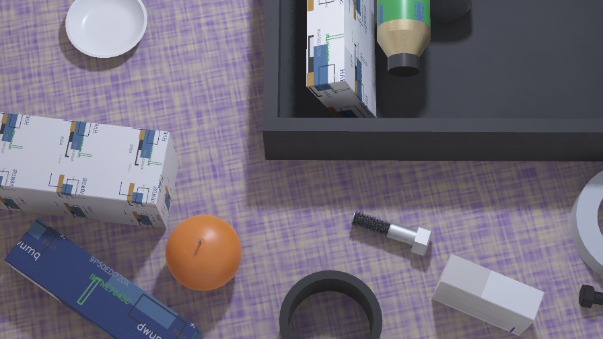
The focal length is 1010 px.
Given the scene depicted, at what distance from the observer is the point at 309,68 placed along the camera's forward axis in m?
0.933

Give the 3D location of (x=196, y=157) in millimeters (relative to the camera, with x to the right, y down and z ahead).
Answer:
(-104, -12, 999)

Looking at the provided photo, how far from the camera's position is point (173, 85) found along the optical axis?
3.367 ft

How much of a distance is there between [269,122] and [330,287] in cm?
16.4

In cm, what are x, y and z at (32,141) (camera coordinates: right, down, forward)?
(-24.6, -2.6, 92.3)

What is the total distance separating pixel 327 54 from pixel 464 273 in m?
0.235

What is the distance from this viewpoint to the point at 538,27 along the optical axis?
104.4cm

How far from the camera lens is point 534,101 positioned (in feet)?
3.330

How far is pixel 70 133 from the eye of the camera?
3.037ft

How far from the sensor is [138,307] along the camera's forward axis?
90.7 cm

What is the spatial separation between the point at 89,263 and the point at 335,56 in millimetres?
295

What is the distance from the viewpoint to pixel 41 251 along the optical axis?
0.926 metres

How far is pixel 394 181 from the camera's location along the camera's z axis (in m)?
0.989

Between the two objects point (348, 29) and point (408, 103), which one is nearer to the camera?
point (348, 29)

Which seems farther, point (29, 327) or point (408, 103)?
point (408, 103)

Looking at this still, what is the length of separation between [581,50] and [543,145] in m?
0.139

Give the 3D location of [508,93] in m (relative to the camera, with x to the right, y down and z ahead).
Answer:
(0.209, -0.077, 1.018)

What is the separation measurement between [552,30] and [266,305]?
0.411 metres

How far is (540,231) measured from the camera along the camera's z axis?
3.185 feet

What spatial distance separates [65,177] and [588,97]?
52.0 centimetres
